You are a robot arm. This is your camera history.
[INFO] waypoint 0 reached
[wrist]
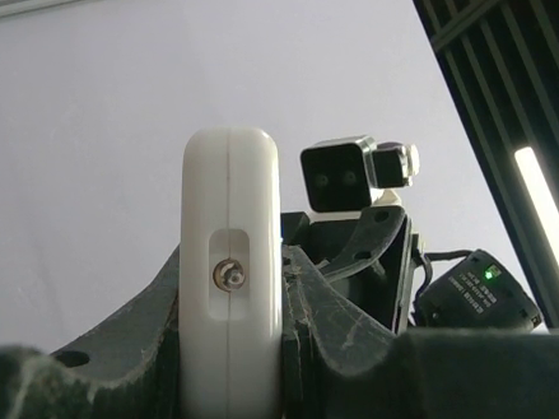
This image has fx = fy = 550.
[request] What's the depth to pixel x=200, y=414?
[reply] Looks like 87 millimetres.
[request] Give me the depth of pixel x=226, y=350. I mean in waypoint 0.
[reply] That's 87 millimetres.
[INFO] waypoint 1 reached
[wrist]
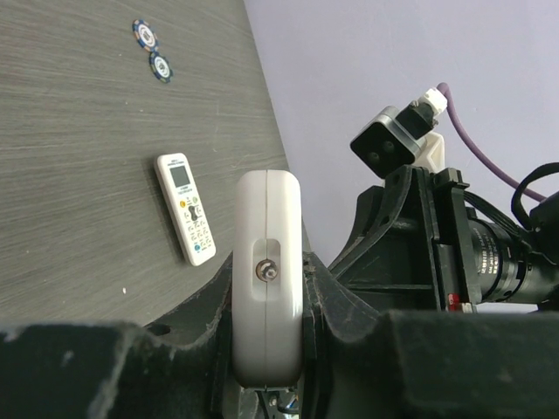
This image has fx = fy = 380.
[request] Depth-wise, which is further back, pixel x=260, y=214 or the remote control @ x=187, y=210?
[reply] The remote control @ x=187, y=210 is further.
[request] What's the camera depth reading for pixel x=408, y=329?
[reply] Pixel x=408, y=329 sits about 37 millimetres away.
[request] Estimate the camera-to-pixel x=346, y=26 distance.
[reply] Depth: 768 millimetres.
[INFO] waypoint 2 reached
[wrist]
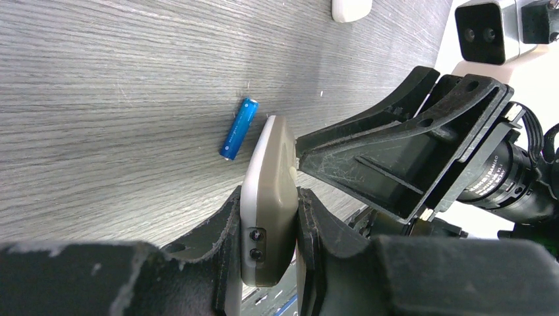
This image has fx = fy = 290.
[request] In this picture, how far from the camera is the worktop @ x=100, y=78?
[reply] That's 120 millimetres.
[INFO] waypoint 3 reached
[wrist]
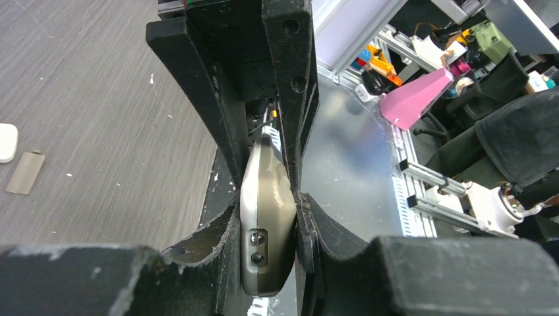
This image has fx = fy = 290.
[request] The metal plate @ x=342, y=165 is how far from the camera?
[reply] 688 millimetres, roughly.
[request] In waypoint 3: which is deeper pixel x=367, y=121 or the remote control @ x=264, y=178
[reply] Looks like pixel x=367, y=121.
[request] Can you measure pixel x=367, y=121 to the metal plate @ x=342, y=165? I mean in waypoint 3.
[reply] About 230 millimetres apart.
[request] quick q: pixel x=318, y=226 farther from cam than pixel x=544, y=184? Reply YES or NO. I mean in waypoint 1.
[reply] YES
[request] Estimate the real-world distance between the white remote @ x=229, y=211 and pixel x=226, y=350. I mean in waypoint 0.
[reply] Roughly 22 millimetres in a straight line.
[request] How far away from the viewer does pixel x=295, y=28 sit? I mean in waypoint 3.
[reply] That's 133 millimetres.
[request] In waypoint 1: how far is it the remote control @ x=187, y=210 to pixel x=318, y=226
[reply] ~466 millimetres
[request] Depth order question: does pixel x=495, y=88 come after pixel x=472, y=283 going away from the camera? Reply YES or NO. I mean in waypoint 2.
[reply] YES
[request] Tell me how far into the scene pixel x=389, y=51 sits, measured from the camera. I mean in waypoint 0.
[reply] Around 984 millimetres.
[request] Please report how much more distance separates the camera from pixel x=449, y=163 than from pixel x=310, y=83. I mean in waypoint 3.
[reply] The gap is 1657 millimetres.
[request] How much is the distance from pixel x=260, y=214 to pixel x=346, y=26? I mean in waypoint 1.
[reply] Straight line: 786 millimetres.
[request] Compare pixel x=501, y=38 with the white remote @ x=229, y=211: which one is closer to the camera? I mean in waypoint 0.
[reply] It's the white remote @ x=229, y=211.
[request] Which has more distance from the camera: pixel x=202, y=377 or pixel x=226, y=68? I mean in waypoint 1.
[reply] Farther: pixel x=226, y=68
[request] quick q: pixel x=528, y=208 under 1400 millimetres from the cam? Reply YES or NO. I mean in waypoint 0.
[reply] NO
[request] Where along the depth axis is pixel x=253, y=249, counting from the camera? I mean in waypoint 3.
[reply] I'd say 106 millimetres.
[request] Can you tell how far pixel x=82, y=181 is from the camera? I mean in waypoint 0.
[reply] Estimated at 816 millimetres.
